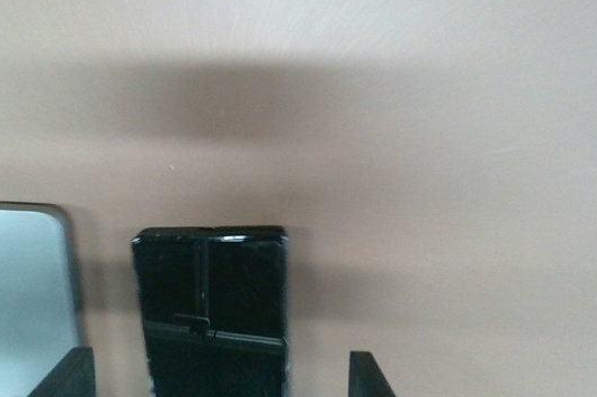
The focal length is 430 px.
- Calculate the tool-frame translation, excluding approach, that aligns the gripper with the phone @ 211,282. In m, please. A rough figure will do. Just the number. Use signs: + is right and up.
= -0.01, 0.02
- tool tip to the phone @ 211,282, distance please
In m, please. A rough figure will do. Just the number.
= 0.04
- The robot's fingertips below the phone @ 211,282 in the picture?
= yes
